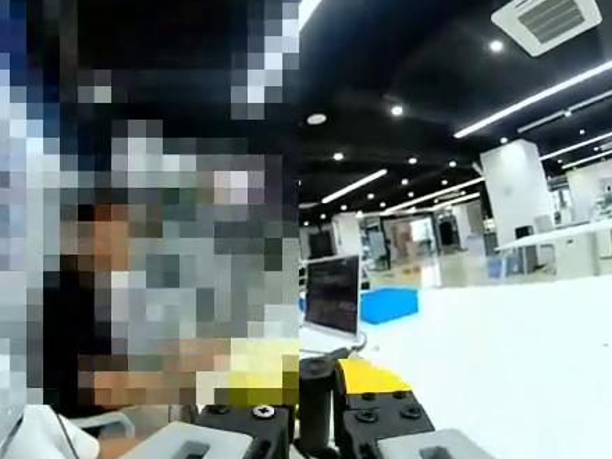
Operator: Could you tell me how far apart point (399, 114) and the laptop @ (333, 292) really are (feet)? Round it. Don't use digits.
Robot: Eleven feet
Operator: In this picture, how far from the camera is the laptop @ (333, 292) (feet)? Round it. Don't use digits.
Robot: Three feet
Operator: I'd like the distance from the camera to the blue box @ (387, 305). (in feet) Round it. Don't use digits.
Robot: Three feet
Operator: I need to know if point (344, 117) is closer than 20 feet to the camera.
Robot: Yes
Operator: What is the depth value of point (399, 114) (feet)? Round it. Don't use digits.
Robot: Eleven feet
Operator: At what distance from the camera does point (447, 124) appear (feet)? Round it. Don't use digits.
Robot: Twelve feet
